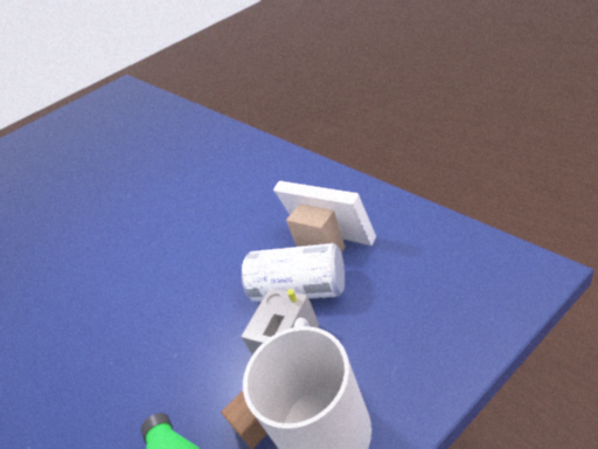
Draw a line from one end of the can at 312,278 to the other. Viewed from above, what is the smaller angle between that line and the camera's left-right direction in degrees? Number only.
9
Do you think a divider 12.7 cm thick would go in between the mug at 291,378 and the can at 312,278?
no
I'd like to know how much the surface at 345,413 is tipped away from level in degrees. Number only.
90
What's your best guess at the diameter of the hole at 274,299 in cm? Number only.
1.9
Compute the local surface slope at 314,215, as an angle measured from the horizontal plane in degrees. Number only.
0
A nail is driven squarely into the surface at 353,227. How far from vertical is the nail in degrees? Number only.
79
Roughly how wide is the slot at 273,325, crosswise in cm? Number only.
1.5
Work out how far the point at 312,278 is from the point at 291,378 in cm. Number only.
12.5
